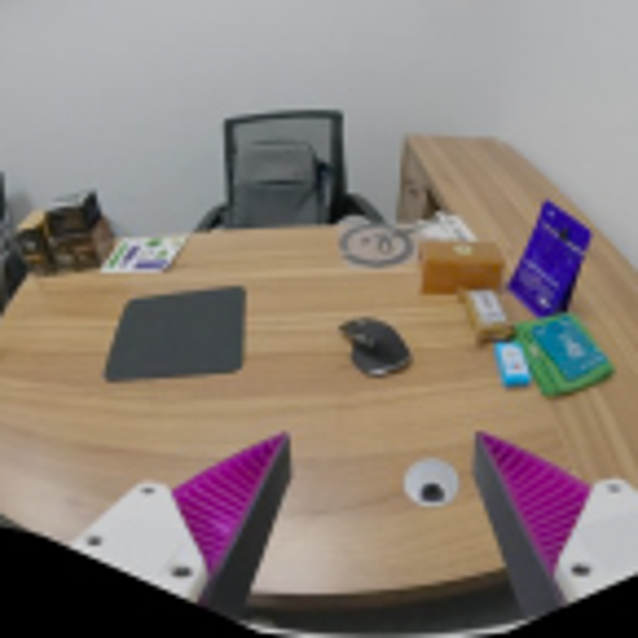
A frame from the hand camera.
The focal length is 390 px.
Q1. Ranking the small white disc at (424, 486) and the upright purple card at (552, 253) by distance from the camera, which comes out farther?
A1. The upright purple card

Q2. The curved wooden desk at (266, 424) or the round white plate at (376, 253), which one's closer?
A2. The curved wooden desk

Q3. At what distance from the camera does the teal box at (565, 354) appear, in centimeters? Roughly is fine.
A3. ~52 centimeters

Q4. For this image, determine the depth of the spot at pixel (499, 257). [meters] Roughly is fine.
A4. ~0.64 meters

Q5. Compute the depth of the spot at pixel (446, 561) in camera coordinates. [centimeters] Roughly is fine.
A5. ~36 centimeters

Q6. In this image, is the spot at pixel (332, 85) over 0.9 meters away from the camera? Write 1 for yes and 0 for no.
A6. 1

